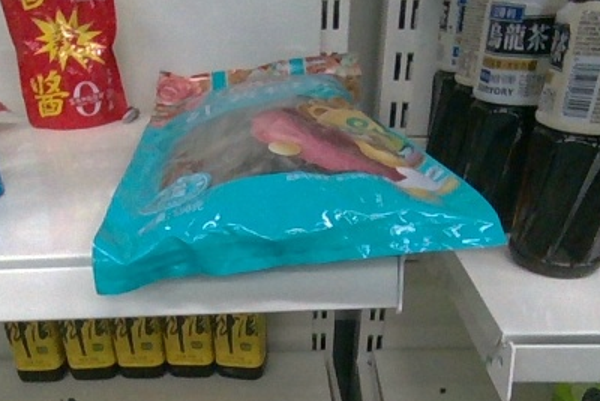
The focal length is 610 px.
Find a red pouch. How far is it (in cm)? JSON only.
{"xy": [60, 39], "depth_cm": 54.1}
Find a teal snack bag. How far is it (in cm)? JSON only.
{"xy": [288, 174], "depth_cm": 32.0}
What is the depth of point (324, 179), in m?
0.32
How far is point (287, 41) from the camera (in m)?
0.60
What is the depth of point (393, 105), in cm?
64.1
